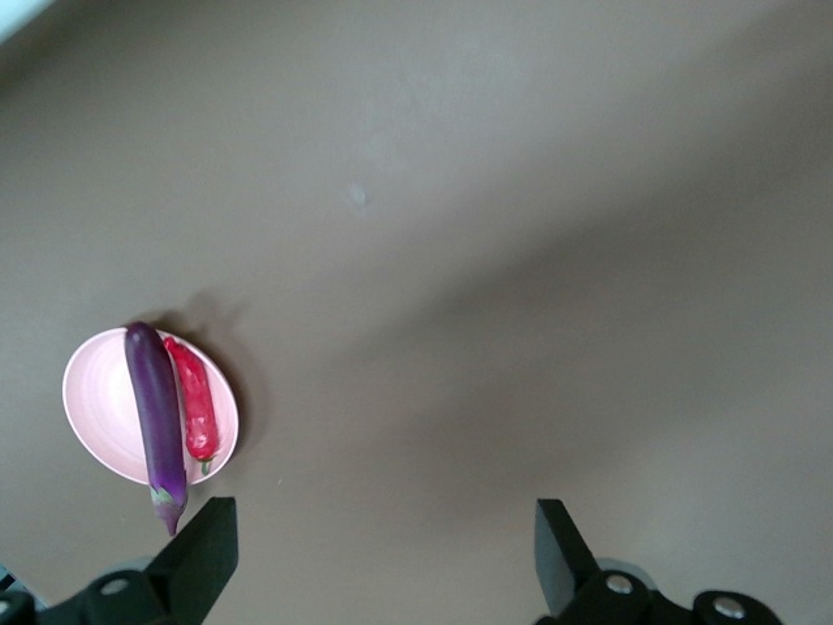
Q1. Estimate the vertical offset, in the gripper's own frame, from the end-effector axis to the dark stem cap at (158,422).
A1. Down by 0.076 m.

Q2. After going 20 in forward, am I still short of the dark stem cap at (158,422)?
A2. No.

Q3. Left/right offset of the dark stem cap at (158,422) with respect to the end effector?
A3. Left by 0.260 m.

